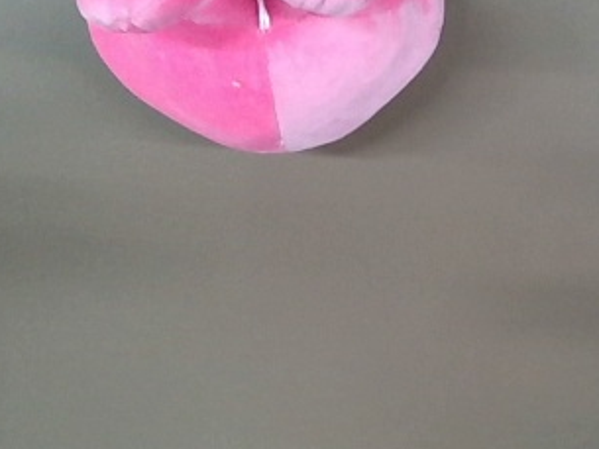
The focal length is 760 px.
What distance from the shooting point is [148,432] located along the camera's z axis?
58.5cm

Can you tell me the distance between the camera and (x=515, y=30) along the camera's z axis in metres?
0.462

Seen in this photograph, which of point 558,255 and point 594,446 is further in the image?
point 594,446

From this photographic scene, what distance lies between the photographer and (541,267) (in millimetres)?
502

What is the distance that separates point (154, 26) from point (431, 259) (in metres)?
0.280

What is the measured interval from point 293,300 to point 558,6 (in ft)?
0.865

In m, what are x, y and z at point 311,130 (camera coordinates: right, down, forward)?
(0.007, -0.049, 0.397)

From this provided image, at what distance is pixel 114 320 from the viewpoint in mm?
562

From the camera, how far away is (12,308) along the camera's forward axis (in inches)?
22.48

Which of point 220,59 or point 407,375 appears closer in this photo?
point 220,59

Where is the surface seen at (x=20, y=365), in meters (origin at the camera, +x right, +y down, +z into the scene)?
(-0.197, 0.102, 0.584)

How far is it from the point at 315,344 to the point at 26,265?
0.678 ft

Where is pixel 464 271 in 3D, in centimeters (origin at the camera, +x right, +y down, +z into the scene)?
(11.3, 3.2, 51.1)

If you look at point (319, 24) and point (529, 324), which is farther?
point (529, 324)

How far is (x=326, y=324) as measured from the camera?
0.538m

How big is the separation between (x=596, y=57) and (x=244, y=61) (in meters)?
0.243

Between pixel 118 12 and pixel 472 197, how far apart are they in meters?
0.281

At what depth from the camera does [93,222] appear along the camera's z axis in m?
0.543

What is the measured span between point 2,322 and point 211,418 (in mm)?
161

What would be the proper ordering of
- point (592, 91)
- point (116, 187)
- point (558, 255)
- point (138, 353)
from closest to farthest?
point (592, 91) → point (558, 255) → point (116, 187) → point (138, 353)

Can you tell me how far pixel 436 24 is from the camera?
398 mm

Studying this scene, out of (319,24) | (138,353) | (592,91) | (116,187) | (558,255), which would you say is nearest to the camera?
(319,24)

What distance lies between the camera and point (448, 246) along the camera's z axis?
1.666 ft
